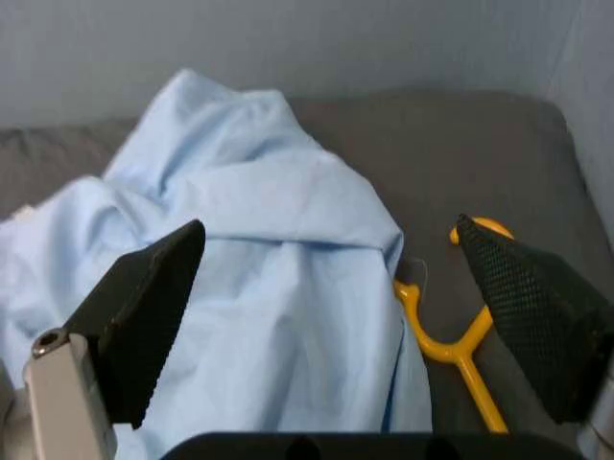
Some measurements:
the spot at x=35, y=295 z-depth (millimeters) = 282
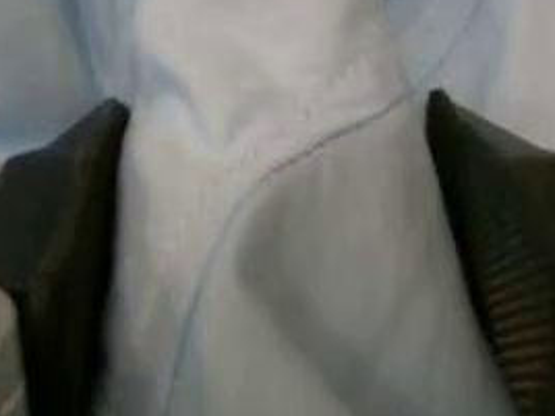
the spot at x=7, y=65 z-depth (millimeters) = 140
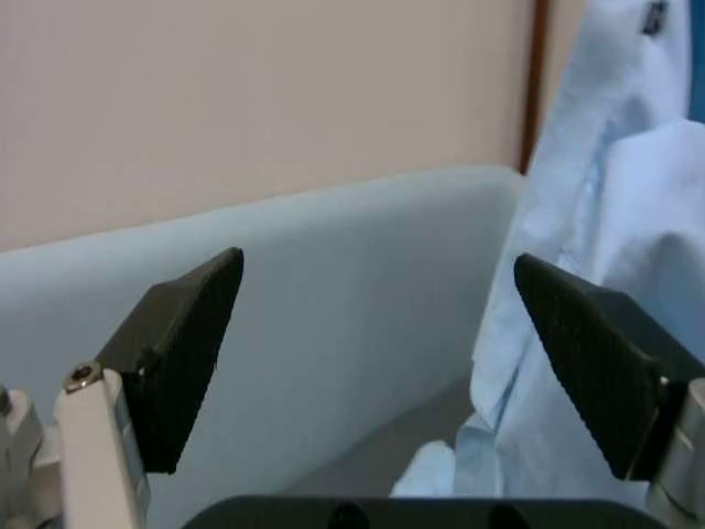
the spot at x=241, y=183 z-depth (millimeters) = 572
